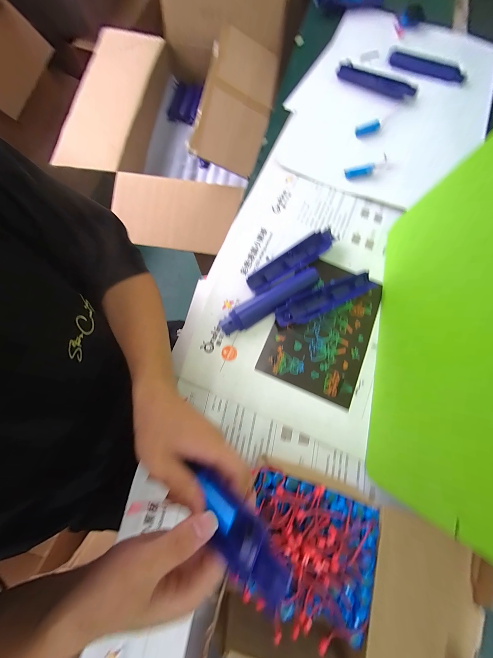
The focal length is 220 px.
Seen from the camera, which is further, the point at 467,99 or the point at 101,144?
the point at 101,144

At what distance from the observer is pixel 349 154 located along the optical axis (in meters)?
0.53

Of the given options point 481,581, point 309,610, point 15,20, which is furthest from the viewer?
point 15,20

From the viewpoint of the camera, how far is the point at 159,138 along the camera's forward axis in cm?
74.4

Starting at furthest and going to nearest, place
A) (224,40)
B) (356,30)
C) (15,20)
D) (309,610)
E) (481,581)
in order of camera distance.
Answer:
(15,20) > (224,40) > (356,30) > (481,581) > (309,610)

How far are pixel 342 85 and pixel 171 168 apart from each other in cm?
58.9

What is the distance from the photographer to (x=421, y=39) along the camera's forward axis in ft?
1.55

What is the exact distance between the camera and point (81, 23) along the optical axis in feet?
2.66

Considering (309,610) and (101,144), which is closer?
(309,610)

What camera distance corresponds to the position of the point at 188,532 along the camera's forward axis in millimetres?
160

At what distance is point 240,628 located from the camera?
0.22 metres

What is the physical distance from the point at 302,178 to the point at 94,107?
30.72 inches

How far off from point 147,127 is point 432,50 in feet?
2.52

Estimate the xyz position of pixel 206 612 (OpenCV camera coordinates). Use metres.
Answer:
(-0.047, 0.328, 0.259)

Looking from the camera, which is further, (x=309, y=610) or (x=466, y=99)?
(x=466, y=99)

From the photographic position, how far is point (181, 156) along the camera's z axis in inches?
30.21

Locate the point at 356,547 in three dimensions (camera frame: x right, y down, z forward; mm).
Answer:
(113, 225, 231)

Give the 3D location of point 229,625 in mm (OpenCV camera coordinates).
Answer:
(-17, 295, 223)

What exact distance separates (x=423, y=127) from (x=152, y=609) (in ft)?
2.73

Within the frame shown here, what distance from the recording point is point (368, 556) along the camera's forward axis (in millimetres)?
231

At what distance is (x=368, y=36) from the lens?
1.544 ft

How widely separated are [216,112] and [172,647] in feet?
3.40

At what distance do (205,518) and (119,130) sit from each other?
107.1cm
